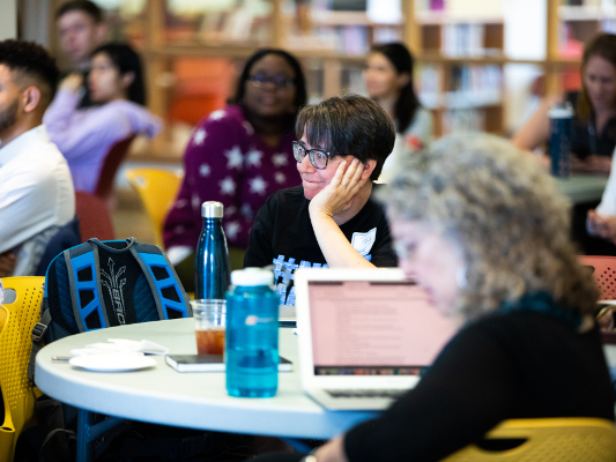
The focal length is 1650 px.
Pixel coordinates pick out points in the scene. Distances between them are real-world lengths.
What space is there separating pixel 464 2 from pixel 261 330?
12894 mm

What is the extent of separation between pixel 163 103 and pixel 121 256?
11.8m

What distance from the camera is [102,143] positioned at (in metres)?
10.1

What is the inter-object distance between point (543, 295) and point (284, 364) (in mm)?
900

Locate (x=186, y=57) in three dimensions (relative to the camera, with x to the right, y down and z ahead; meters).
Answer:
(-1.17, -1.67, 15.90)

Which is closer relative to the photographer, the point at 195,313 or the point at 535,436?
the point at 535,436

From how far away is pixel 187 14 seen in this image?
1591 centimetres

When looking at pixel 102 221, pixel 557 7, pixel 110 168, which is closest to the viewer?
pixel 102 221

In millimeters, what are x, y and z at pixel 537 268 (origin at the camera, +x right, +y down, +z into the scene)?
(301, 49, 2158)

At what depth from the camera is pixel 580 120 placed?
820 cm

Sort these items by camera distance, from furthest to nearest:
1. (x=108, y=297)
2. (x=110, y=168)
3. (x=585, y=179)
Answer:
(x=110, y=168) → (x=585, y=179) → (x=108, y=297)

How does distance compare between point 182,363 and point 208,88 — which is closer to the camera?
point 182,363

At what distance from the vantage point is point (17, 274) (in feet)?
18.7

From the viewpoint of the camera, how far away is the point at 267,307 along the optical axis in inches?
103

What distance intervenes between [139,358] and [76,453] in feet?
1.84

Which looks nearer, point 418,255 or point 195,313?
point 418,255

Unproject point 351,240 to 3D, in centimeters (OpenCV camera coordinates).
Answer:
(11, 2, 414)

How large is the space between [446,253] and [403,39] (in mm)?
12794

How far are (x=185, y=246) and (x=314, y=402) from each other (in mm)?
4545

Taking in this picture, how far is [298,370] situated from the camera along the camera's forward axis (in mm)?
2981

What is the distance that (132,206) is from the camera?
54.6 ft

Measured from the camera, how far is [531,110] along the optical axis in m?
15.0

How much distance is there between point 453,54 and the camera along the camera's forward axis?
49.6 ft
